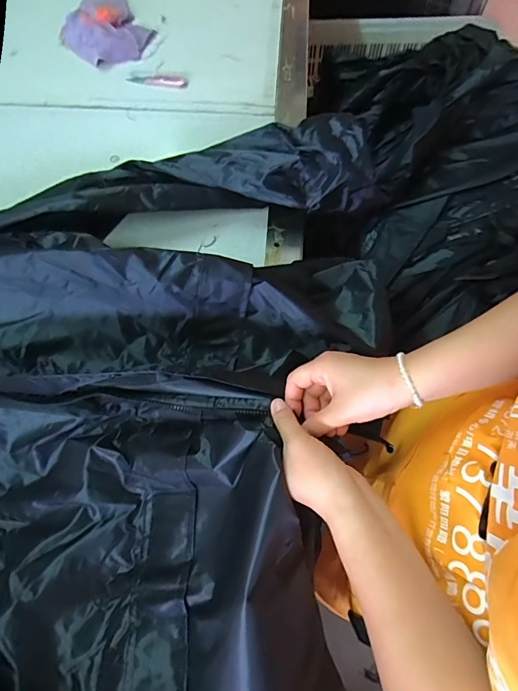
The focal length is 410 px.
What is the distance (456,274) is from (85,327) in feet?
2.212

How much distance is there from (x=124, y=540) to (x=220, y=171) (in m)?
0.434

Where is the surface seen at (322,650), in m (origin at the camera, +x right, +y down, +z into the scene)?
(0.062, 0.296, 0.404)

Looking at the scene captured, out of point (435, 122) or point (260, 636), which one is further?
point (435, 122)

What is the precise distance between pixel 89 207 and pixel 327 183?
11.68 inches

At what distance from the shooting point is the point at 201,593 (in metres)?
0.373

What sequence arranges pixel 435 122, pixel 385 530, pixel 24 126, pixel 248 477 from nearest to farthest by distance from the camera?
1. pixel 385 530
2. pixel 248 477
3. pixel 24 126
4. pixel 435 122

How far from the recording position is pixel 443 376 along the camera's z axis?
0.327 m

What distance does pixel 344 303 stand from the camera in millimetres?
513

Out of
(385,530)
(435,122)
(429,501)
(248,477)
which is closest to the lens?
(385,530)

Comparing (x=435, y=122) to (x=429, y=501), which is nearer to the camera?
(x=429, y=501)

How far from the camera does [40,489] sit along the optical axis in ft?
1.456

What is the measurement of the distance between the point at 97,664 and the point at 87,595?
57 mm

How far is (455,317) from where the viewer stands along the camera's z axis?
2.502 ft

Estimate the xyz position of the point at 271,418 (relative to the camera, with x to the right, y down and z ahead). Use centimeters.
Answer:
(1.2, 6.9, 39.3)

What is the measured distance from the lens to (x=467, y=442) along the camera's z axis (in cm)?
34.0

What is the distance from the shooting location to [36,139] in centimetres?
64.5

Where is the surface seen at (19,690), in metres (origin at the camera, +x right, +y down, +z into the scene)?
(-0.207, 0.299, 0.369)

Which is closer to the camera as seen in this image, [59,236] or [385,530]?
[385,530]

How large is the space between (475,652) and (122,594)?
306mm

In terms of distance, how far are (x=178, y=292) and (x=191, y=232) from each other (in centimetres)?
16.5

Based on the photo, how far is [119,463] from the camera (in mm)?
443

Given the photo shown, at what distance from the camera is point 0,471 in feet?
1.482
